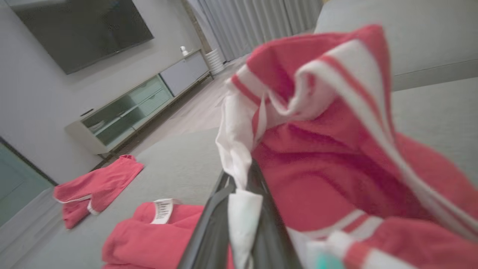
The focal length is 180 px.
[INFO] distance from camera to the garment at (85, 194) (millimeters): 351
[INFO] the garment at (85, 194) end-to-end length (millimeters): 174
